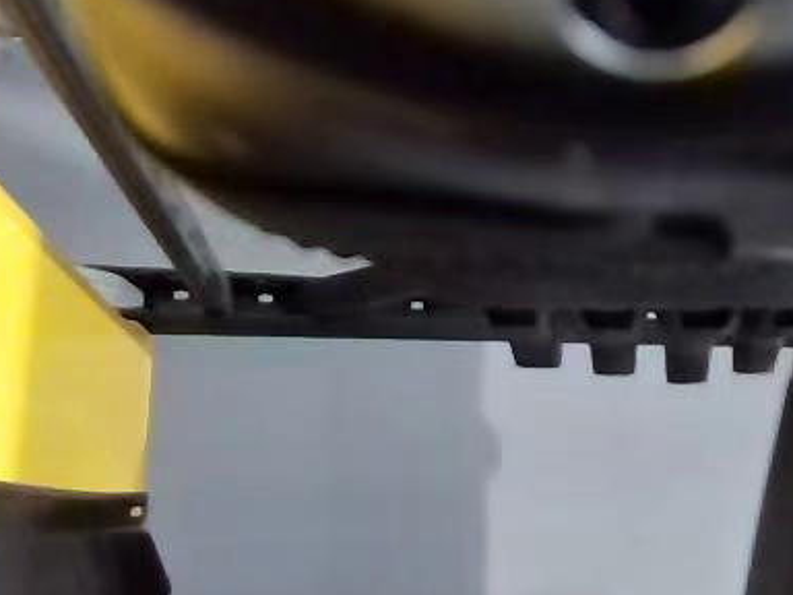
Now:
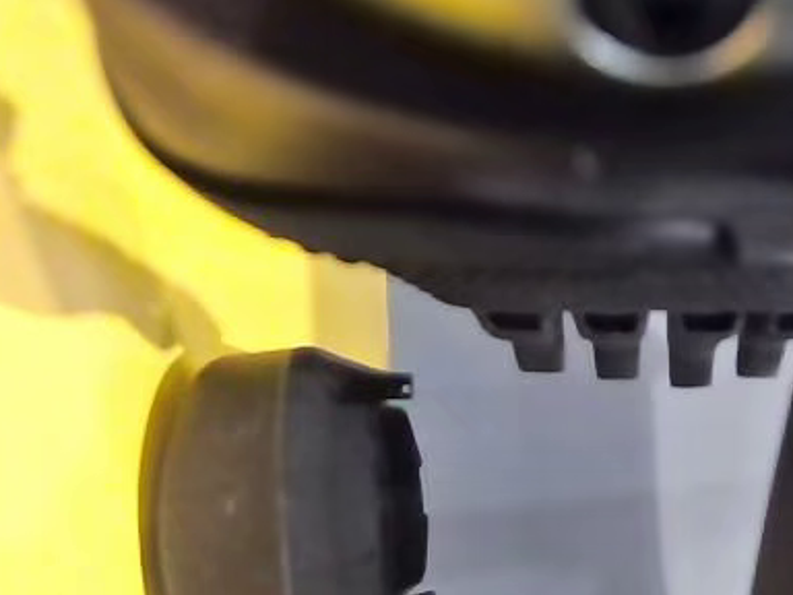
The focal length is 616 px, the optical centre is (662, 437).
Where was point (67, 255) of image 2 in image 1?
out of view
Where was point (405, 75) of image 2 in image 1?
on the gripper
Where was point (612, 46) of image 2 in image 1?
moved
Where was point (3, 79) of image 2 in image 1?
out of view
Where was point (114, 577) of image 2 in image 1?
out of view
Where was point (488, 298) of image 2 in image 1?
on the gripper
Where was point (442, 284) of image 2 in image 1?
on the gripper
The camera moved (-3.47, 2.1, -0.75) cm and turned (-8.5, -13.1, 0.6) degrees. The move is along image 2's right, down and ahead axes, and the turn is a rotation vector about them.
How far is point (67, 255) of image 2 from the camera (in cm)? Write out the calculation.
Match in image 1: out of view, so can't triangulate
Estimated depth ≈ 16.8 cm
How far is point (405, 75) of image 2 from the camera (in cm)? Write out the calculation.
Match in image 1: it moves with the camera, so can't triangulate
Estimated depth ≈ 4.1 cm
